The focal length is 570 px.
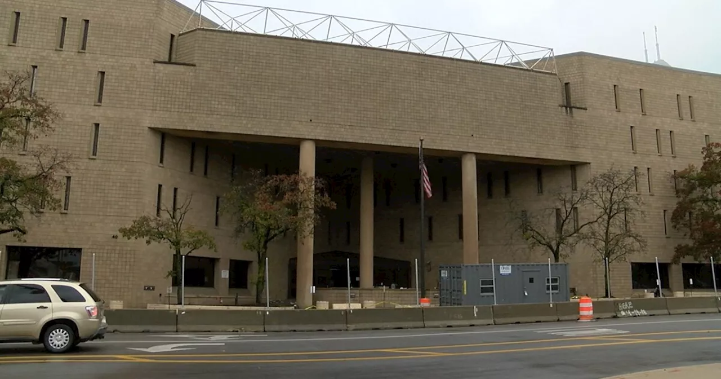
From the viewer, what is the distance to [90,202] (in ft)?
107

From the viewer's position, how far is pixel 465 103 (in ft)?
134

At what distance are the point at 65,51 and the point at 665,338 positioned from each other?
33588 mm

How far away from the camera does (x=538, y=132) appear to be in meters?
42.4

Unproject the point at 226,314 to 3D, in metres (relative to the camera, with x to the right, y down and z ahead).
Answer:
(-5.13, 4.78, 22.03)

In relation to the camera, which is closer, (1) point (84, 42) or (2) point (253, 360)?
(2) point (253, 360)

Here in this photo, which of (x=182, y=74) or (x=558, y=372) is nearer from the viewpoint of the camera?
(x=558, y=372)

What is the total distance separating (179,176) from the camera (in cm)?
3731

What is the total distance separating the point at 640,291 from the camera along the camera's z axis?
1719 inches

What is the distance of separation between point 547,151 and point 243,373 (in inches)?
1419

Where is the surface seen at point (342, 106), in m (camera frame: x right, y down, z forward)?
(-1.21, -5.47, 38.09)

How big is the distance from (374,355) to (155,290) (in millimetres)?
23678

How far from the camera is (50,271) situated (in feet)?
107

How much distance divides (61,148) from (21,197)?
10.0m

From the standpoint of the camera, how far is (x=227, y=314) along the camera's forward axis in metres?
22.0

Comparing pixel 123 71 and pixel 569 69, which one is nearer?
pixel 123 71

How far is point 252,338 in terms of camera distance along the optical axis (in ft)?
61.3

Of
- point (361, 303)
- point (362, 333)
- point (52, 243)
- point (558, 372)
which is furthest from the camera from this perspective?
point (361, 303)

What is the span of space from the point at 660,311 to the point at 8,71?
37.0 metres

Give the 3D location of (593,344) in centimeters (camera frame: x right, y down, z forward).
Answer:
(639, 424, 1577)

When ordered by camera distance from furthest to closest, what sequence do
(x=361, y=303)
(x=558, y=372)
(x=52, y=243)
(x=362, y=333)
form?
(x=361, y=303), (x=52, y=243), (x=362, y=333), (x=558, y=372)

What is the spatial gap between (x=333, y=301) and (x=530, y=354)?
91.8ft

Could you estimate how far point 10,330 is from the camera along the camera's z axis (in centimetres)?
1366
